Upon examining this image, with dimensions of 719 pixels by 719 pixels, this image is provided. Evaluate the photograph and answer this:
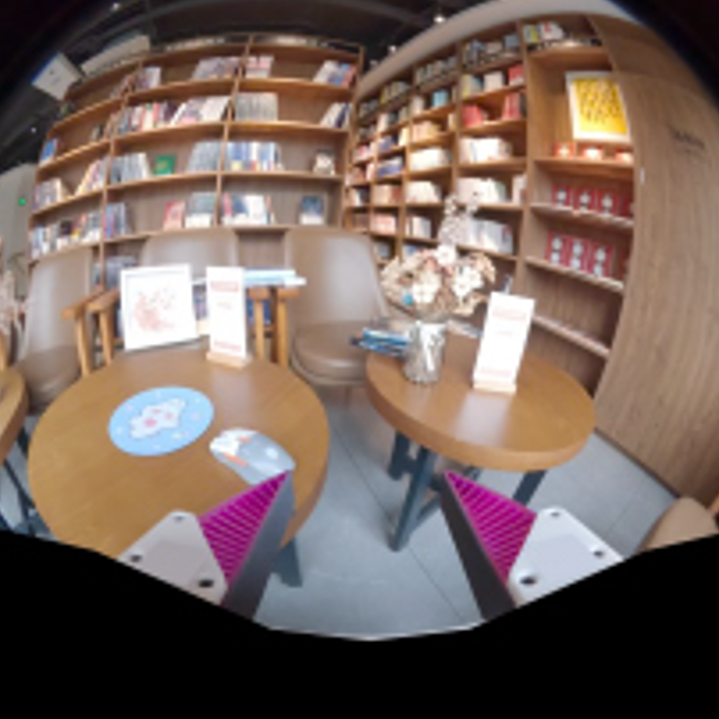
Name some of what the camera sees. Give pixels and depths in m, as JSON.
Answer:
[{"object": "standing white card", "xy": [507, 339], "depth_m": 0.629}, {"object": "round blue mat", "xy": [161, 418], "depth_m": 0.442}]

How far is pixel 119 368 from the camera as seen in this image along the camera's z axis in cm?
56.6

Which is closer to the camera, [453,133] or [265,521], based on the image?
[265,521]

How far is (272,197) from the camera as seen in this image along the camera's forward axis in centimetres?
203.2

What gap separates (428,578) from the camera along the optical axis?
70.0 cm

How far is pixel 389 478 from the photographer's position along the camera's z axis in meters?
1.090

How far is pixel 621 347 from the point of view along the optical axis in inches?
50.71

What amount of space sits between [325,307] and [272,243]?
46.95 inches

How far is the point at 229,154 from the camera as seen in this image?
5.137 feet

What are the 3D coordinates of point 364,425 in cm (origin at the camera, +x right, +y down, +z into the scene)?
(2.3, 29.8, 139.5)

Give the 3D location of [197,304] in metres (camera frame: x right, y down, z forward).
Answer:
(-0.605, -0.204, 1.039)

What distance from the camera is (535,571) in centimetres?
6.3

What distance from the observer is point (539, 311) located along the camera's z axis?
2076mm

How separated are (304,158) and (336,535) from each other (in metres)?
2.402

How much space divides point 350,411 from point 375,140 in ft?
12.213

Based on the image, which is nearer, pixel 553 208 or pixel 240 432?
pixel 240 432

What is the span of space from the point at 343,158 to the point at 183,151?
47.99 inches
